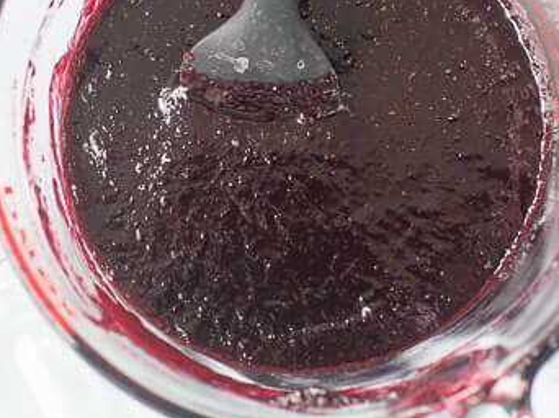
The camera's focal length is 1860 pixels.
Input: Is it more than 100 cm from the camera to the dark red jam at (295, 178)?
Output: No
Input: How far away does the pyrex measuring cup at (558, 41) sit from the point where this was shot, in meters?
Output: Around 0.57 m
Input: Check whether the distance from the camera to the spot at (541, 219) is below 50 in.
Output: Yes
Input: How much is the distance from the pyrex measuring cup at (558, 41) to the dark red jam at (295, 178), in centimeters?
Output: Around 9 cm
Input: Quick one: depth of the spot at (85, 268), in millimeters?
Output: Around 560 mm
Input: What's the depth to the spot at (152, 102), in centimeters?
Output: Around 56 cm
